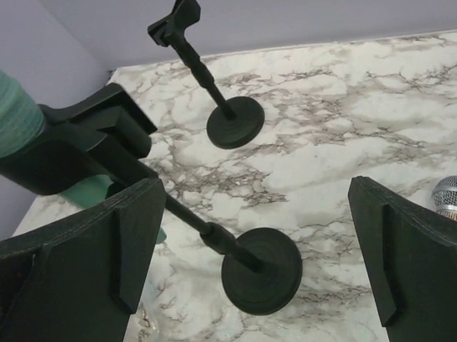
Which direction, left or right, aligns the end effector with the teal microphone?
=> Left
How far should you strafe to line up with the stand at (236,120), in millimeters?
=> Left by 49 millimeters
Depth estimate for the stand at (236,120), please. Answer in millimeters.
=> 578 millimeters
